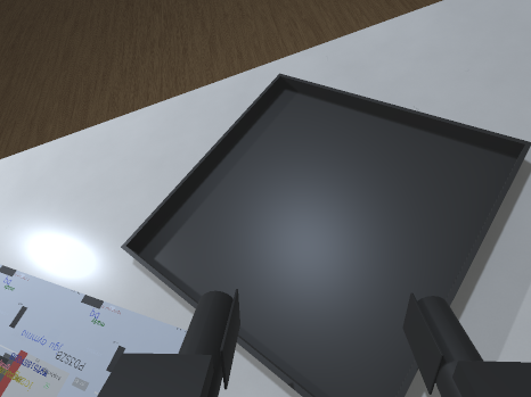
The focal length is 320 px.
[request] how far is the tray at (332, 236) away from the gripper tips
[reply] 2.8in
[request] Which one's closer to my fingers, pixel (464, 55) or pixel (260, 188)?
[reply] pixel (260, 188)
